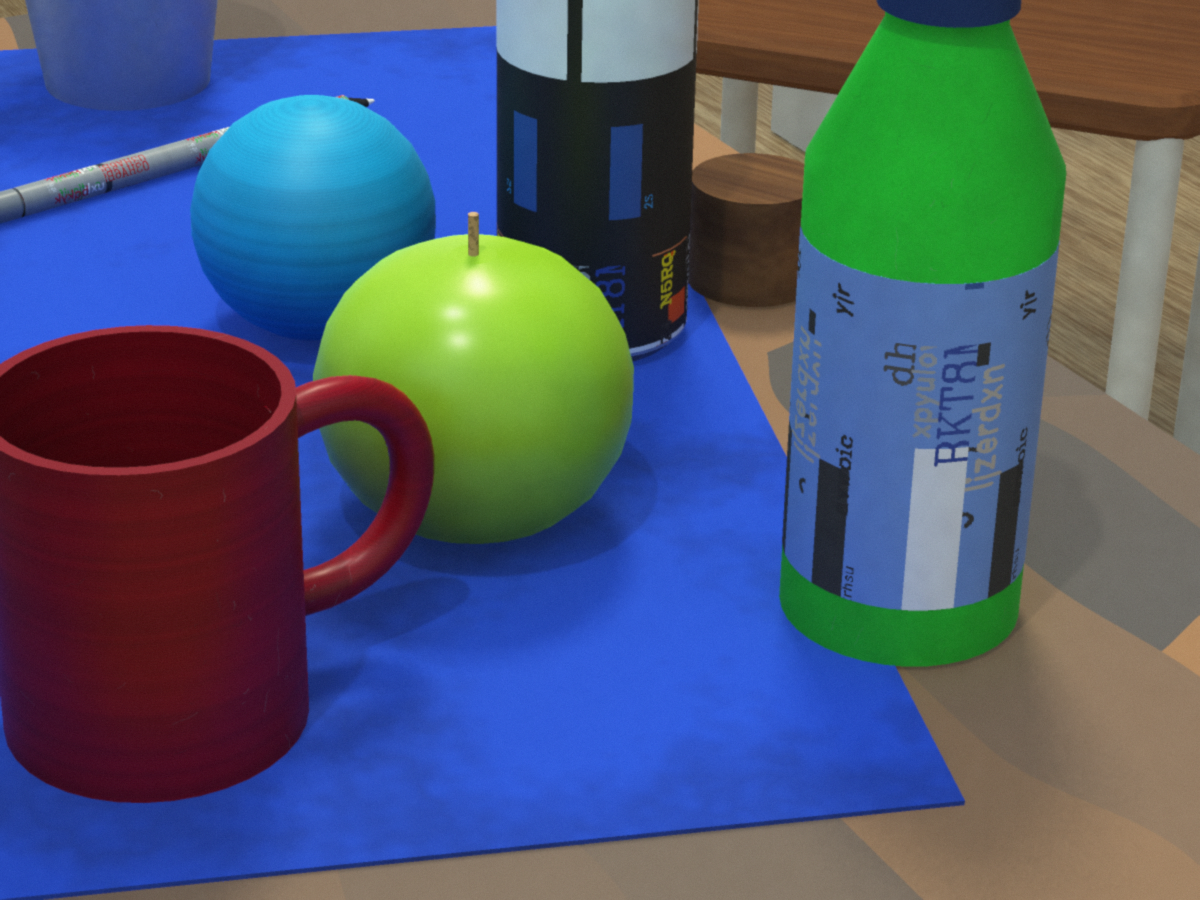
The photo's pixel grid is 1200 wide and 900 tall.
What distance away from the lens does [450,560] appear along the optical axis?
25.49 inches

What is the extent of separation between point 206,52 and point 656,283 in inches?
9.69

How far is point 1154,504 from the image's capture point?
679 millimetres

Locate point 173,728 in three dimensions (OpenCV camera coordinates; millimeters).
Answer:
(-87, 57, 553)

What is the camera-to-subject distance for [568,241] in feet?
2.352

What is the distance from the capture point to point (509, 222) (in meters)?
0.727

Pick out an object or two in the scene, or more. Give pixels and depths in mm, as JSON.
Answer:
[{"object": "cylinder", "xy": [746, 229], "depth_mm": 761}]

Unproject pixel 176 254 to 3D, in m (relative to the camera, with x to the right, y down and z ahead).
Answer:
(-0.125, -0.058, 0.797)

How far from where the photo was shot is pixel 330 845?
1.801 feet

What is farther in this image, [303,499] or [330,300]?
[330,300]

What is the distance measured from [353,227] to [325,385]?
0.141m

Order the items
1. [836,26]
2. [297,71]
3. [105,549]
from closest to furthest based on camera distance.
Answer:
[105,549]
[297,71]
[836,26]

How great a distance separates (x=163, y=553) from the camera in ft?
1.748

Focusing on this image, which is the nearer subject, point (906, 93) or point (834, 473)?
point (906, 93)

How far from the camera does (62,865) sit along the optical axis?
542mm

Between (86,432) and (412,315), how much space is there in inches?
3.16

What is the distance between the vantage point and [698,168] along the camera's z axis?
779 millimetres

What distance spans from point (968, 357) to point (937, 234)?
0.030 metres
